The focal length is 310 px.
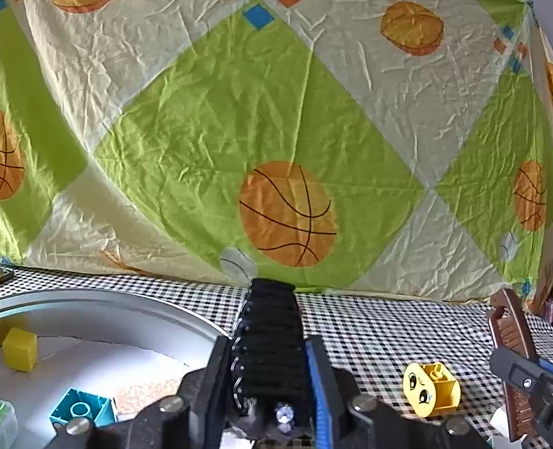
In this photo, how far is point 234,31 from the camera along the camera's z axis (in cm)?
40.3

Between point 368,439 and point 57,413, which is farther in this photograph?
point 57,413

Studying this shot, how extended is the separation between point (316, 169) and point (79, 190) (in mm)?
373

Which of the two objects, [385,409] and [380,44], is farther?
[380,44]

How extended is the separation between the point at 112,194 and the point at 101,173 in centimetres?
3.9

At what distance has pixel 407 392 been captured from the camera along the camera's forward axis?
10.05 inches

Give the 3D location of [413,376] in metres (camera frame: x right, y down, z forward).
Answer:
(0.134, 0.142, 0.254)

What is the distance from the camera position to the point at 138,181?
0.43 metres

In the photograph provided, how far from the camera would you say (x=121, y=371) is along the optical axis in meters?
0.23

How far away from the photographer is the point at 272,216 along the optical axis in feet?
1.51

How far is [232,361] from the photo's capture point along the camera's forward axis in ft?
0.34

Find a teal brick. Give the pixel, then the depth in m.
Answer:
[80,410], 0.134 m

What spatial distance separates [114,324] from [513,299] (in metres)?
0.34

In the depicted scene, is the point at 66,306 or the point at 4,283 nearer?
the point at 66,306

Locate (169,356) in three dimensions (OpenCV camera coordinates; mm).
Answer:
(-103, 125, 267)

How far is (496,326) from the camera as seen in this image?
160 mm

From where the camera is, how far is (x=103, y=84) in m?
0.39

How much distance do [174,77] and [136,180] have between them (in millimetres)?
163

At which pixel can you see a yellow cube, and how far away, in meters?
(20, 349), 0.183 meters
